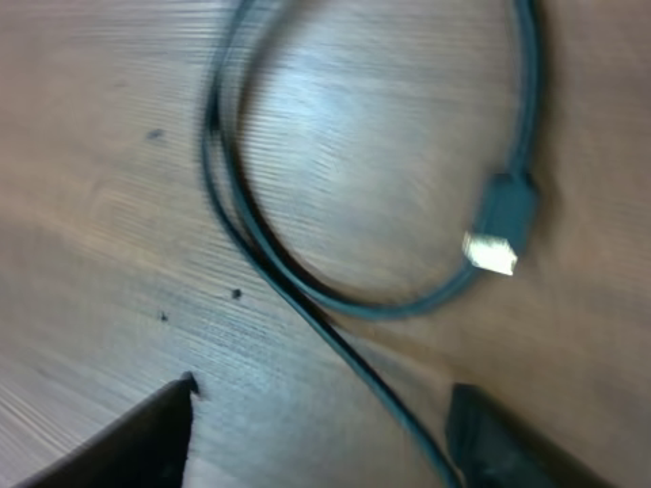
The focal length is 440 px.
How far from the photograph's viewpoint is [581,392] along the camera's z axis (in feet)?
0.45

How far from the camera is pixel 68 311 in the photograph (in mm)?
245

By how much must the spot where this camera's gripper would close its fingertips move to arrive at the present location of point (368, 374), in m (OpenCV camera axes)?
(0.016, 0.016, 0.074)

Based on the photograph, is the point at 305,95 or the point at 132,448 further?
the point at 305,95

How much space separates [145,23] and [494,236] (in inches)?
6.59

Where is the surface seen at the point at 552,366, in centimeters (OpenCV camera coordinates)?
(7.3, 3.9, 14.0)

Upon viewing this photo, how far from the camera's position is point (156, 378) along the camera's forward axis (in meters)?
0.22

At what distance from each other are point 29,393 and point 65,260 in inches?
4.16

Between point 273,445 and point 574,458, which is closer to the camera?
point 574,458

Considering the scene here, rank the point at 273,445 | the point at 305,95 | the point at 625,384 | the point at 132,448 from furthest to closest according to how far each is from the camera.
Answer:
the point at 273,445, the point at 305,95, the point at 625,384, the point at 132,448

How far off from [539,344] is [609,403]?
2.6 cm

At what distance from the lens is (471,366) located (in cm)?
15.1

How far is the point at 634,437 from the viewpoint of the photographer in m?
0.13

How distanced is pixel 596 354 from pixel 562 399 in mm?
19

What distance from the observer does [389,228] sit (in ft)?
0.51

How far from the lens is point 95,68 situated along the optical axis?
20.5cm

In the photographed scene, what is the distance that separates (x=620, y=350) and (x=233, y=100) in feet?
0.52

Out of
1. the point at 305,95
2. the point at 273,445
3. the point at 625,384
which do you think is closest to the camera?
the point at 625,384

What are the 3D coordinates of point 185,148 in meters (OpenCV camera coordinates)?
(-0.061, -0.041, 0.190)

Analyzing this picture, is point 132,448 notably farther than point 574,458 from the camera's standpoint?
No

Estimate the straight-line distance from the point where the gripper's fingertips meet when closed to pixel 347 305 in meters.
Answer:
0.07

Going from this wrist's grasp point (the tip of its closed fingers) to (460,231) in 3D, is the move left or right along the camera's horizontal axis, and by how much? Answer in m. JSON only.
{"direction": "right", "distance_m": 0.045}

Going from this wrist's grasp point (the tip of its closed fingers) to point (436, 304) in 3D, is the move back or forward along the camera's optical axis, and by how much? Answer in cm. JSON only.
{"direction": "forward", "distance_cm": 5.8}

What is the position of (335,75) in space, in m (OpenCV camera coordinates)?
(0.004, -0.060, 0.155)

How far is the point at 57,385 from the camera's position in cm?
26.2

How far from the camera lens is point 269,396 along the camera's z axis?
19.2 centimetres

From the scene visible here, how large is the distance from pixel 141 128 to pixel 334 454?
0.17 metres
